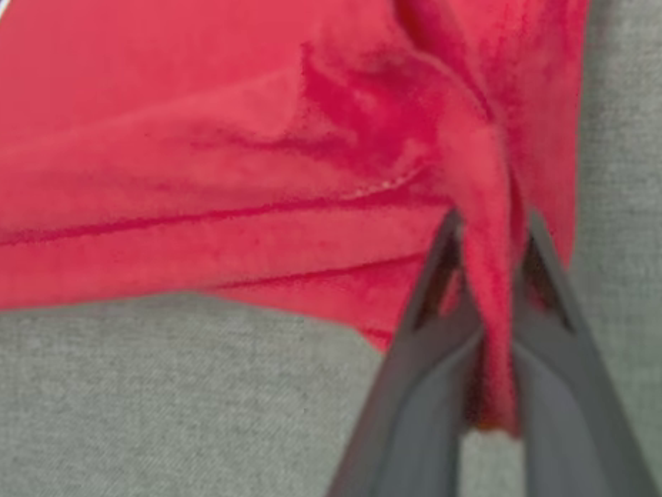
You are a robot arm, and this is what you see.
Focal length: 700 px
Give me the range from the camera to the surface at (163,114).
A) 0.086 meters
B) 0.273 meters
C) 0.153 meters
C

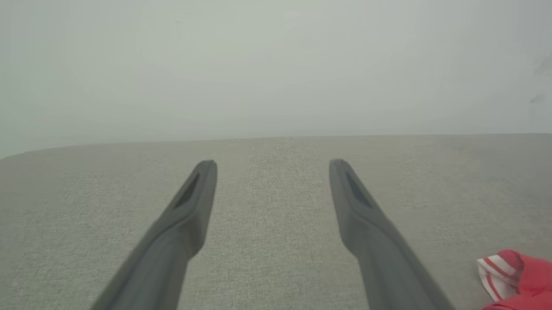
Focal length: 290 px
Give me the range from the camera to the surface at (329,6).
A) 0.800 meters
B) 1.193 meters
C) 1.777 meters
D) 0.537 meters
D

